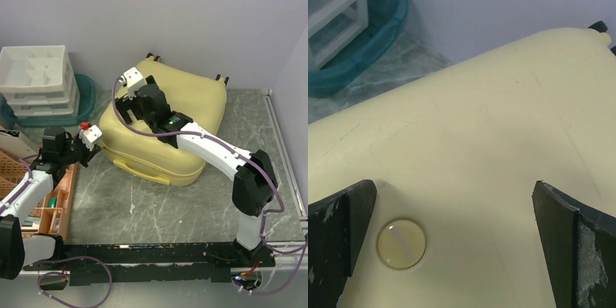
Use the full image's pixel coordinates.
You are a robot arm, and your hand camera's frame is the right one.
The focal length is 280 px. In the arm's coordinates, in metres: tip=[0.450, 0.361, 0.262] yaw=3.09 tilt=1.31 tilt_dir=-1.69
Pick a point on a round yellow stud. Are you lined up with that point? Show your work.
Round yellow stud: pixel (401, 242)
Where the gripper would land if lowered straight down: (447, 196)
Gap right in the image ≈ -0.024 m
Gap up in the image ≈ -0.027 m
Image right, in the arm's axes = (cos(yaw), sin(yaw)) = (cos(3.09), sin(3.09)) = (-0.999, 0.052)
Image up, in the arm's axes = (-sin(yaw), cos(yaw)) = (-0.052, -0.999)
Move = gap right · image right + gap up · image up = -0.024 · (-0.999, 0.052) + (-0.027) · (-0.052, -0.999) = (0.025, 0.026) m
Target = tip + move = (0.450, 0.361) + (0.025, 0.026) = (0.475, 0.387) m
Length of the move = √(0.025² + 0.026²) = 0.036 m
Lined up (within 0.02 m)? 0.036 ≥ 0.02, so no
